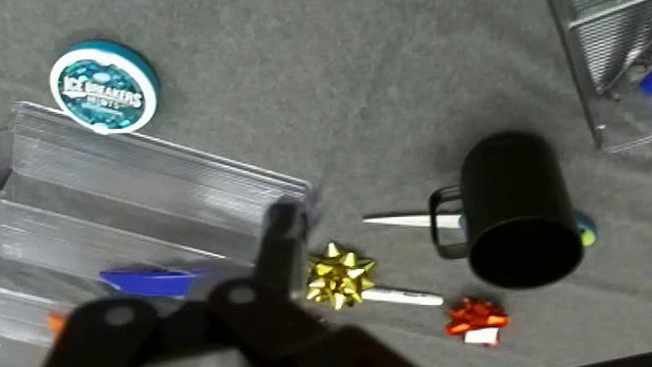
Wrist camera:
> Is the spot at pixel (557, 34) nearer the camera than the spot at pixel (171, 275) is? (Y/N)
Y.
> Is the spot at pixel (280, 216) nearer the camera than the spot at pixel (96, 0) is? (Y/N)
Y.
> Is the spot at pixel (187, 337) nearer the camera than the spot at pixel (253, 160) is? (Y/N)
Y.
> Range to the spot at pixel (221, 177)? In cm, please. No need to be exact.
Its depth is about 60 cm.
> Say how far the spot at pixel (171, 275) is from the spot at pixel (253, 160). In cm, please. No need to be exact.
Just about 13 cm.
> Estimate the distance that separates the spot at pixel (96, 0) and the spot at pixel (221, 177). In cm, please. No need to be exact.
They're about 18 cm apart.
